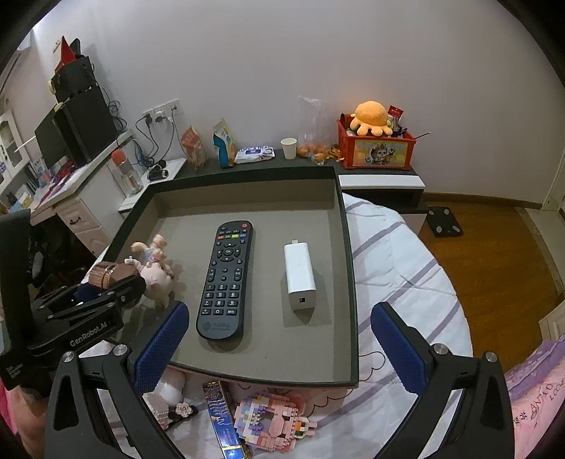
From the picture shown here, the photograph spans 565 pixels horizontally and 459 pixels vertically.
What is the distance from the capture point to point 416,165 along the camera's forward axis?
3.437ft

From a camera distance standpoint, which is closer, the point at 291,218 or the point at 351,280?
the point at 351,280

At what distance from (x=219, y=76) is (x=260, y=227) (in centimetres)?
92.3

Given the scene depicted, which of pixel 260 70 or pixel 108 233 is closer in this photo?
pixel 260 70

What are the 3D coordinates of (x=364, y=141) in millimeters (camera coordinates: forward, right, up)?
(773, 350, 414)

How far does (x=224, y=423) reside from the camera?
0.129 meters

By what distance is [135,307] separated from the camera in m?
0.218

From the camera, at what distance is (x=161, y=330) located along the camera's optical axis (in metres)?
0.080

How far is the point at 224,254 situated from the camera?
0.234 metres

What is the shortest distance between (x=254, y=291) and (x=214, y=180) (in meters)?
0.162

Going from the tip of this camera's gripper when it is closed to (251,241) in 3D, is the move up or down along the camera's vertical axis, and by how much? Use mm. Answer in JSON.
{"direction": "up", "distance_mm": 37}

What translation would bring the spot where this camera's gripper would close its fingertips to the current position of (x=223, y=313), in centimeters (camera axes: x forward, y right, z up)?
(5.8, -5.1, -2.8)

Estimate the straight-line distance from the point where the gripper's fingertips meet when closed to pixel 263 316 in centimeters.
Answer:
8.0

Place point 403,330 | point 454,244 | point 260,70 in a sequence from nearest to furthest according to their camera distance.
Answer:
1. point 403,330
2. point 260,70
3. point 454,244

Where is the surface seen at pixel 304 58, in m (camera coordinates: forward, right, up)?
(0.687, 0.114, 0.797)

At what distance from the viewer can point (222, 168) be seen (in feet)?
3.270

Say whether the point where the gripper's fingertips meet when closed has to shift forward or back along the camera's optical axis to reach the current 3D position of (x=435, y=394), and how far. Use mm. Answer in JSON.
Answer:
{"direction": "back", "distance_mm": 88}

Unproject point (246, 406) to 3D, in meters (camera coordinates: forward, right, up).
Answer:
(0.131, -0.025, -0.126)

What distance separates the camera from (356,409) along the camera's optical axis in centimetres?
13.3

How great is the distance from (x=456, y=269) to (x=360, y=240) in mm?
1121

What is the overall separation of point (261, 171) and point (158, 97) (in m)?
1.040

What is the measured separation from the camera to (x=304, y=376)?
15.9 centimetres

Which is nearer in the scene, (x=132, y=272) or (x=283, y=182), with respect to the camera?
(x=132, y=272)

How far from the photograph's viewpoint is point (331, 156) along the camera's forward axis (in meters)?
0.952

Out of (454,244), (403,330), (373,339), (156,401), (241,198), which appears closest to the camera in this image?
(403,330)

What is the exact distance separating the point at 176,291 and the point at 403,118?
1193 mm

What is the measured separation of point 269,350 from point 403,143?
937mm
